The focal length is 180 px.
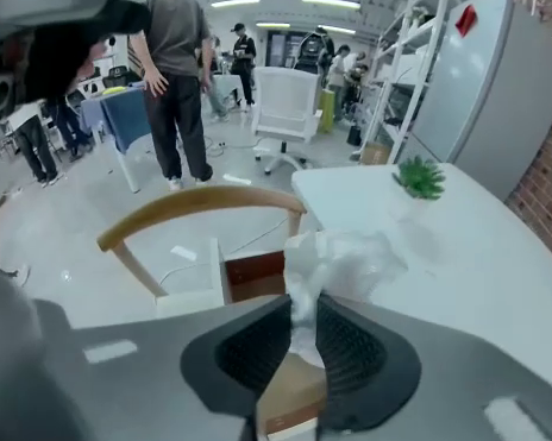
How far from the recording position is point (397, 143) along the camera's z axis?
949mm

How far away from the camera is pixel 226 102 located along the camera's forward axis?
2829 millimetres

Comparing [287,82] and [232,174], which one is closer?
[287,82]

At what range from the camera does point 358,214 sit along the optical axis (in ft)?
0.712

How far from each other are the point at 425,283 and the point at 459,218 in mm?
190

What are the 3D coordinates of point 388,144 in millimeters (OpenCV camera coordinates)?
(1093, -748, 1459)

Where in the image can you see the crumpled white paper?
(342,262)

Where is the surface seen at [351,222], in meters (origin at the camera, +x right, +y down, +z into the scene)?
(0.091, 0.004, 0.206)

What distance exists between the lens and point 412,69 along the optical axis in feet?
2.695

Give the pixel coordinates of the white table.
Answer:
[494,264]

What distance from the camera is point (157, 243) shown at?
106.6cm

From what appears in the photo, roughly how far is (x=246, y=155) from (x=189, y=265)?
4.043 feet

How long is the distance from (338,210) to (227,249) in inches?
35.53

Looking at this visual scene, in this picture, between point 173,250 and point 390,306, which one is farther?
point 173,250

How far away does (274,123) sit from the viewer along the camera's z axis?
1.220 meters

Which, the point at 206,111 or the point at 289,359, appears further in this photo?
the point at 206,111

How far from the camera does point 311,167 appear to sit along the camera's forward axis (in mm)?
1647

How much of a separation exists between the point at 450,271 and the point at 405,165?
144 mm

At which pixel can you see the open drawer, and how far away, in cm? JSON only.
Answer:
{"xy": [253, 276], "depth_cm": 37.6}

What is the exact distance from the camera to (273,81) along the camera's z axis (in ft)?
3.244
